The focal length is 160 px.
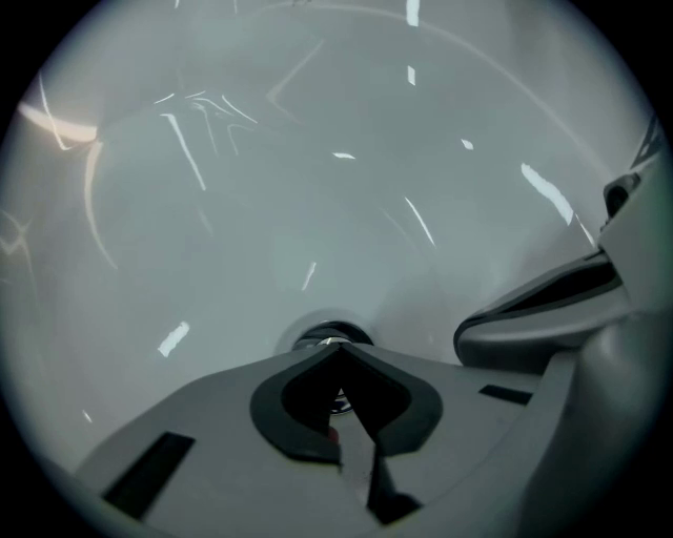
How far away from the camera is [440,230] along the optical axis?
0.133 m

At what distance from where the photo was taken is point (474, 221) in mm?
126

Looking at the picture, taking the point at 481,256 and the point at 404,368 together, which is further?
the point at 481,256

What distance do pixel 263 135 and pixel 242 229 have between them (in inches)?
4.35

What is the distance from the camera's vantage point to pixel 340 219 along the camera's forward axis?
129mm

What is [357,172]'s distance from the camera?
137 mm

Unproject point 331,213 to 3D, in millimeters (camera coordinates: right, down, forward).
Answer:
(-4, -45, 128)

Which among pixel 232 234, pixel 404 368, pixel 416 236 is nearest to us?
pixel 404 368

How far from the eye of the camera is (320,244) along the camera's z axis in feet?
0.396

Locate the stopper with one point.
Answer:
(327, 337)

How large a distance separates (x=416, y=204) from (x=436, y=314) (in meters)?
0.104

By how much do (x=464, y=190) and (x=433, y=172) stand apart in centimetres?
3.7

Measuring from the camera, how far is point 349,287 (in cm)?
11.9

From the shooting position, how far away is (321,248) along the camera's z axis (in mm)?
120

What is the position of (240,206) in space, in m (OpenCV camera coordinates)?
(-0.079, -0.050, 0.114)

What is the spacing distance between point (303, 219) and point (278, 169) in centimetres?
5.9

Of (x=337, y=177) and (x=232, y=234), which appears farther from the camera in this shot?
(x=337, y=177)

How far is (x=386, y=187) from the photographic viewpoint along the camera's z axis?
0.138m
